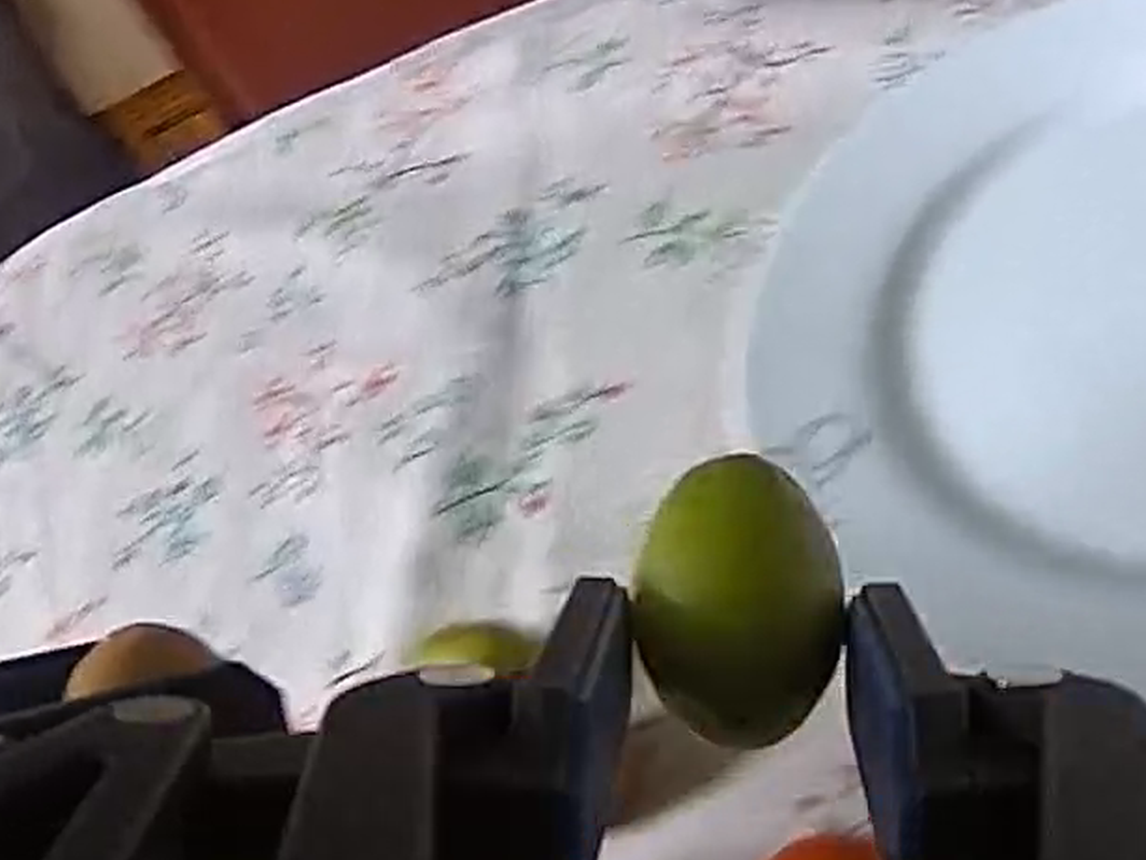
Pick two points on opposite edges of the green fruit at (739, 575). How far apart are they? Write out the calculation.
Actual span ~ 3.2 cm
Edge pixels: (739, 456), (739, 747)
Span in the image = 747 - 456 = 291 px
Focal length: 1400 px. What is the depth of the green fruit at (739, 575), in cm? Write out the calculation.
Depth = focal length * actual span / span in the image = 1400 * 3.2 / 291 = 15.4 cm
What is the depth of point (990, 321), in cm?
30.2
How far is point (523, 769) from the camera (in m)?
0.098
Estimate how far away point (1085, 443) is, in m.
0.269
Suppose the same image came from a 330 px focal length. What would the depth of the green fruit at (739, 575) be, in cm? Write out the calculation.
Depth = focal length * actual span / span in the image = 330 * 3.2 / 291 = 3.6 cm
